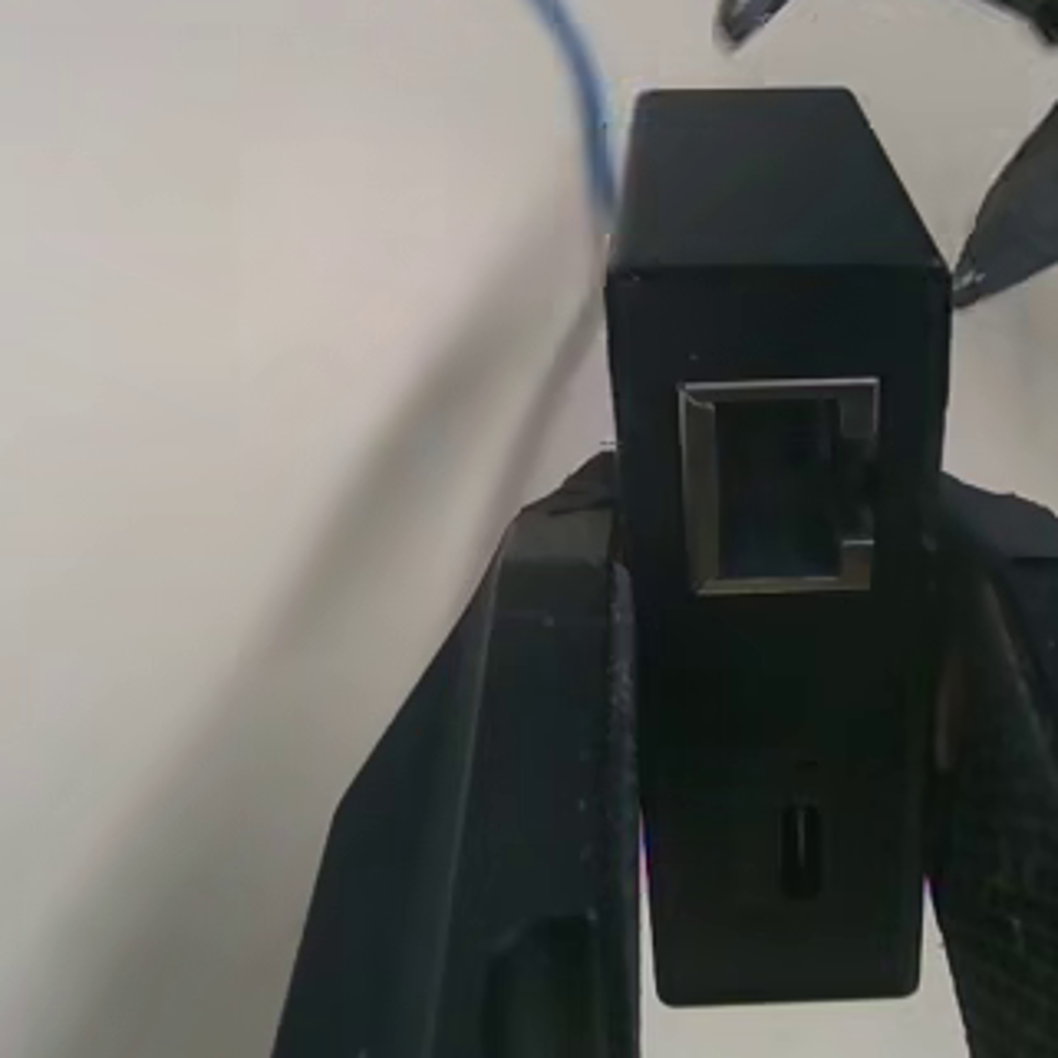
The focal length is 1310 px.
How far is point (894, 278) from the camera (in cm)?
7.6
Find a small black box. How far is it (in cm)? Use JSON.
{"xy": [779, 301], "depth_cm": 7.6}
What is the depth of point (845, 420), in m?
0.077
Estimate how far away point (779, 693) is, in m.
0.084
